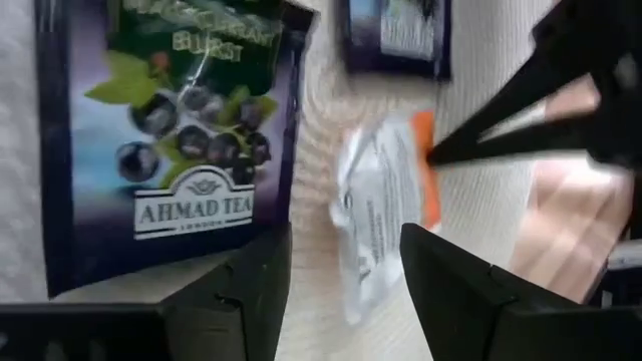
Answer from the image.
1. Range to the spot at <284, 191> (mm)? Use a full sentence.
Relative to the camera, the spot at <284, 191> sits at a depth of 110 millimeters.
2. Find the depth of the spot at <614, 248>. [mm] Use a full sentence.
In this image, the depth of the spot at <614, 248> is roughly 427 millimeters.
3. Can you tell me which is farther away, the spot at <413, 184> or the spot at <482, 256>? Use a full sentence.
Checking the spot at <413, 184> against the spot at <482, 256>, the farther from the camera turns out to be the spot at <482, 256>.
